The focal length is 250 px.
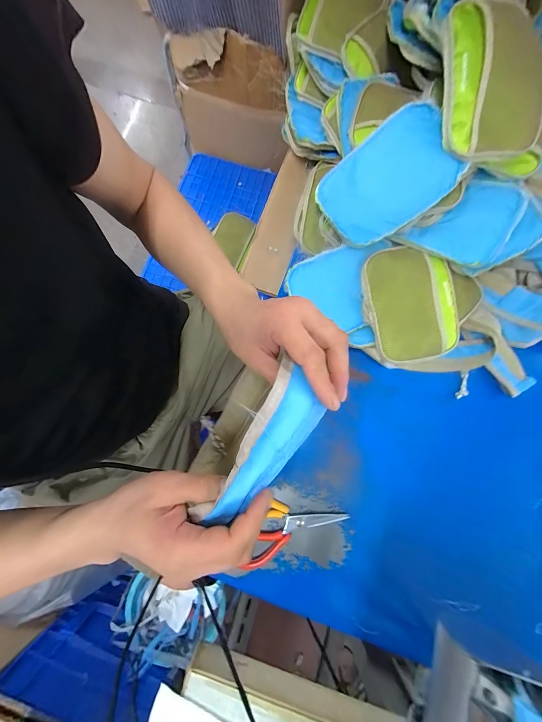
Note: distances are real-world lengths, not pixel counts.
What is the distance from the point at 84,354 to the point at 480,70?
0.598 metres

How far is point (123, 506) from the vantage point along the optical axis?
0.206 m

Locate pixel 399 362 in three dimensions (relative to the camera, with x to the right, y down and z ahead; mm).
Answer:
(216, 2, 418)

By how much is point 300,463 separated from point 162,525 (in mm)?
251

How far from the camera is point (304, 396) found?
0.212m

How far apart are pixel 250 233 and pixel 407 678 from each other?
99.4cm

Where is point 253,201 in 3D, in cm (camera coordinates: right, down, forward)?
(-5.9, -55.8, 87.2)

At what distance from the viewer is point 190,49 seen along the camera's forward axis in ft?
2.203

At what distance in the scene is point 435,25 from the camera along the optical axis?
333 millimetres

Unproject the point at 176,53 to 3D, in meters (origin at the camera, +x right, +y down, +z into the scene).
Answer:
(-0.264, -0.855, 0.694)

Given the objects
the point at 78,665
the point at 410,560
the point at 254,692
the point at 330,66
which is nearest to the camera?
the point at 254,692

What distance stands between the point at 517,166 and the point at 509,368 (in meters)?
0.318

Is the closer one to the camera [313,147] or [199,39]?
[313,147]

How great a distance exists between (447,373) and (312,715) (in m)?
0.474

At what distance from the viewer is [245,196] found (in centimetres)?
87.6

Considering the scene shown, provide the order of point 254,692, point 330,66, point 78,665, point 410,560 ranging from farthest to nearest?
point 78,665, point 330,66, point 410,560, point 254,692

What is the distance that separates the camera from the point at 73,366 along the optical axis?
0.265 meters

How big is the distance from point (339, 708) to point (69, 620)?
822 millimetres

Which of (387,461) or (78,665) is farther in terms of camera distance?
(78,665)

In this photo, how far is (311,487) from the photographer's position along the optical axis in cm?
39.7

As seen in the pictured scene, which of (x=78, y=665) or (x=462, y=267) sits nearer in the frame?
(x=462, y=267)

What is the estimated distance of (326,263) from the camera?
0.425 m

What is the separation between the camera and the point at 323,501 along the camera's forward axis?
1.286 ft
